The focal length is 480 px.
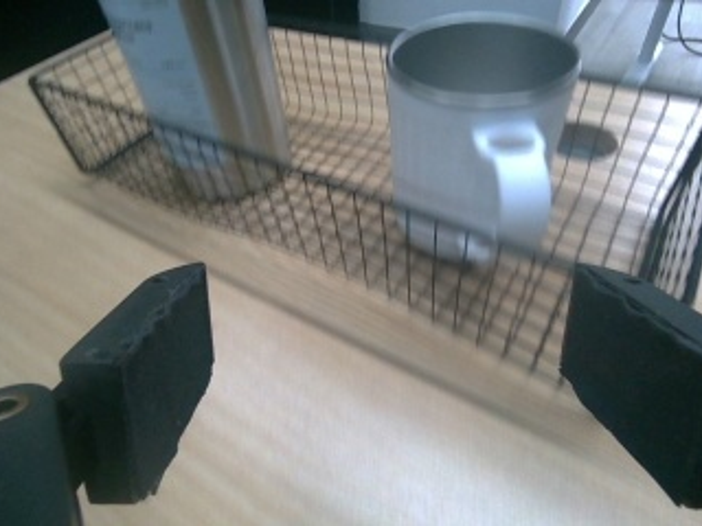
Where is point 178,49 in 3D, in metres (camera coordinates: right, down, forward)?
(-0.090, -0.111, 0.246)

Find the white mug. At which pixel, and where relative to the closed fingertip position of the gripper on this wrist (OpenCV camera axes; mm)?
[474, 132], offset (43, -60, 83)

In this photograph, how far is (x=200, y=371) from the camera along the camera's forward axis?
0.292ft

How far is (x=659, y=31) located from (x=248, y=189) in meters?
1.708

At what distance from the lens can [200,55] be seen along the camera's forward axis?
9.87 inches

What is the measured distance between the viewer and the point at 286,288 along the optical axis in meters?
0.268

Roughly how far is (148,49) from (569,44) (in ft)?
0.688

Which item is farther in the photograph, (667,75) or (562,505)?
(667,75)

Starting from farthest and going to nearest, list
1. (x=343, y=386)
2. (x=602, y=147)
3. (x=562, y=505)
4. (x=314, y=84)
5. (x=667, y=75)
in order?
(x=667, y=75), (x=314, y=84), (x=602, y=147), (x=343, y=386), (x=562, y=505)

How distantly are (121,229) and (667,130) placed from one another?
385 mm

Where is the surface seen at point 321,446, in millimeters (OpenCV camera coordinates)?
(-13, 80, 207)

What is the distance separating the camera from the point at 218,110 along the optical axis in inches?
10.79

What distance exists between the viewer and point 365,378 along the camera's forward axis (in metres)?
0.227

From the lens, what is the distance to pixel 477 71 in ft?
0.851

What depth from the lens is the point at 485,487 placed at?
0.190 m

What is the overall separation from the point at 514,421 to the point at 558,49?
0.175m

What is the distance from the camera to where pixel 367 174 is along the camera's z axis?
1.083 ft

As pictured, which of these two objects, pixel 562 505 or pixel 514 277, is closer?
pixel 562 505
